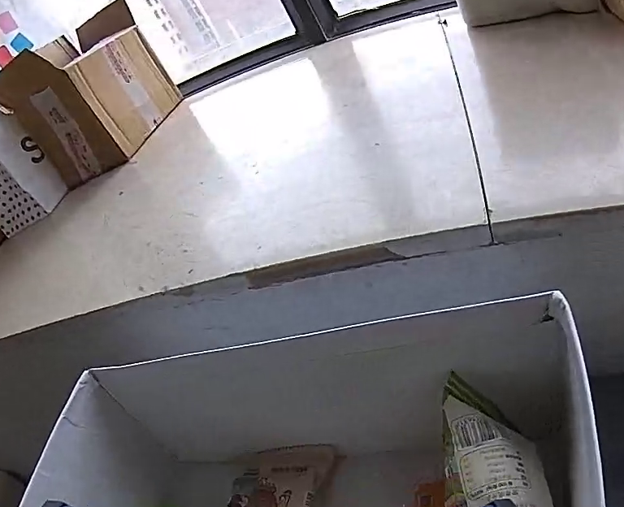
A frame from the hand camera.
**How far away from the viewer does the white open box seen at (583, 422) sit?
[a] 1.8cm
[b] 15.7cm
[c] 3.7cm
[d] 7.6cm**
[b] 15.7cm

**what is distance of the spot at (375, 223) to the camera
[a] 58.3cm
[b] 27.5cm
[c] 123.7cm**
[b] 27.5cm

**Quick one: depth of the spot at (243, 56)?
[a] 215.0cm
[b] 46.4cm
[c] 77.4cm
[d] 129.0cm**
[c] 77.4cm

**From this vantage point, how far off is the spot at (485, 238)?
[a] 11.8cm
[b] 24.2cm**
[b] 24.2cm

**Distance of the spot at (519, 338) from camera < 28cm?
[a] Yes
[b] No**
[a] Yes

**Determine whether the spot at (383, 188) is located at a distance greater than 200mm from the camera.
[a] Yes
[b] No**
[a] Yes

